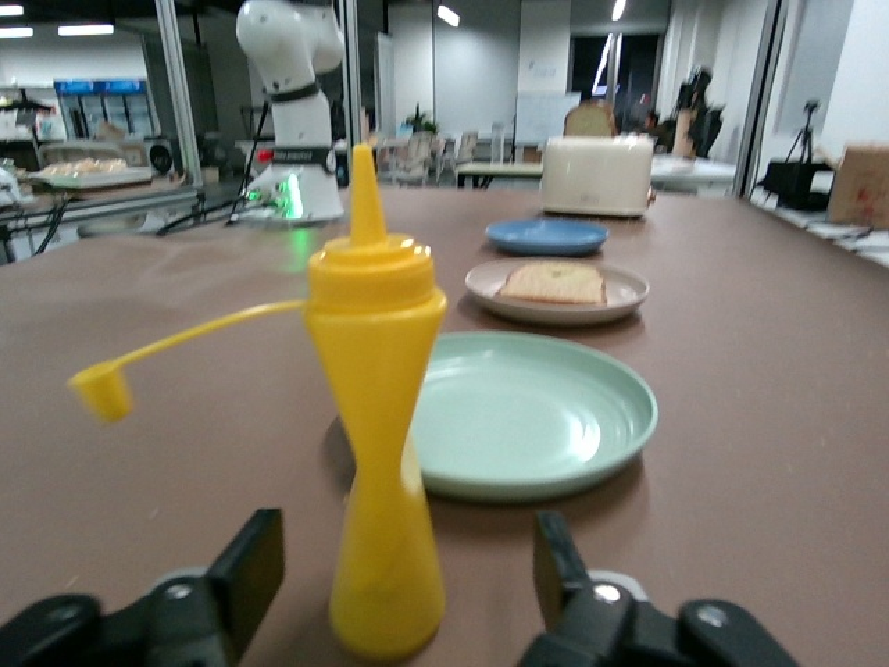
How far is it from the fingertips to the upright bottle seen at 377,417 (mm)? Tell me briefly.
The upright bottle seen at 377,417 is located 38 millimeters from the end effector's fingertips.
